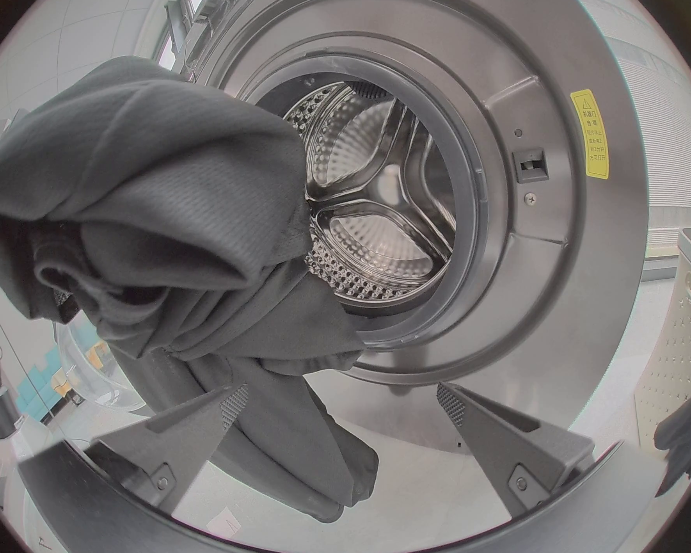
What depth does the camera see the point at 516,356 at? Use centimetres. approx. 14.7 cm
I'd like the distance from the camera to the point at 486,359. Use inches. approx. 6.5 in
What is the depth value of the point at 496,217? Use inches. approx. 4.7 in
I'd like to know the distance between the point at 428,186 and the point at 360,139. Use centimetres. approx. 18.3 cm
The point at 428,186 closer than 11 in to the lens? nope
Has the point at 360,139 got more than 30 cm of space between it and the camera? yep
